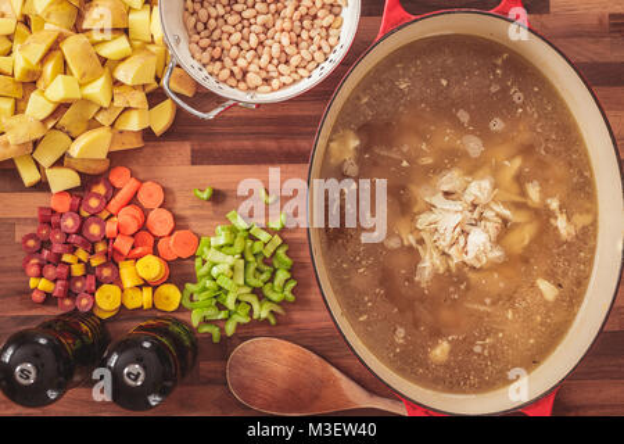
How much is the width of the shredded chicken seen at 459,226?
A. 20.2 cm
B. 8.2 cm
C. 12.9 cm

B. 8.2 cm

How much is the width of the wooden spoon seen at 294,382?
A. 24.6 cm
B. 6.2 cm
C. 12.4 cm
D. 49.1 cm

B. 6.2 cm

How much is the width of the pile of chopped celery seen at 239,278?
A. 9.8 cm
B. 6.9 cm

A. 9.8 cm

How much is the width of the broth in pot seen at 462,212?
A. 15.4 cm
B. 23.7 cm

B. 23.7 cm

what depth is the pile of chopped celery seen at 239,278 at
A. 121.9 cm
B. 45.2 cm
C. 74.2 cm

C. 74.2 cm

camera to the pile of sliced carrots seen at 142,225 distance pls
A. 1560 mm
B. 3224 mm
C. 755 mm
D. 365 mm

C. 755 mm

